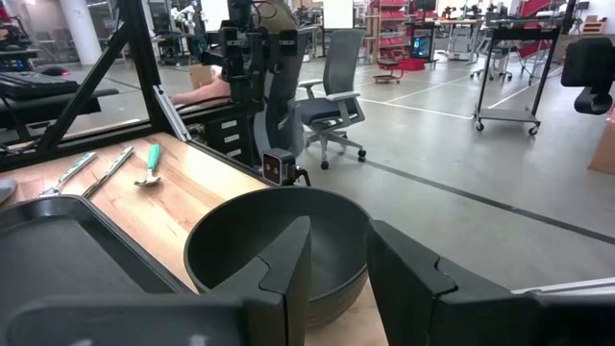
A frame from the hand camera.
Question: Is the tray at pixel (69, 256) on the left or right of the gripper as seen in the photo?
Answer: left

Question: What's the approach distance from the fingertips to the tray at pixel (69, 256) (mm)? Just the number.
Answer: 190

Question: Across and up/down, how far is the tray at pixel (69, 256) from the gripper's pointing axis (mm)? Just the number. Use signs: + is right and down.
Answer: (-275, 143)

